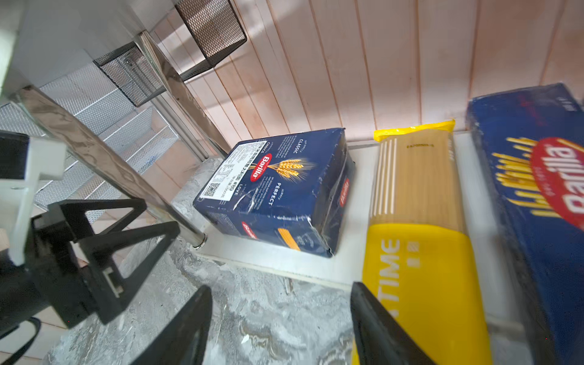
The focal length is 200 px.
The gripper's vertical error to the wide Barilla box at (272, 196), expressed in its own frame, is 4 cm down.
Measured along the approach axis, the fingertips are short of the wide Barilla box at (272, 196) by 14 cm.
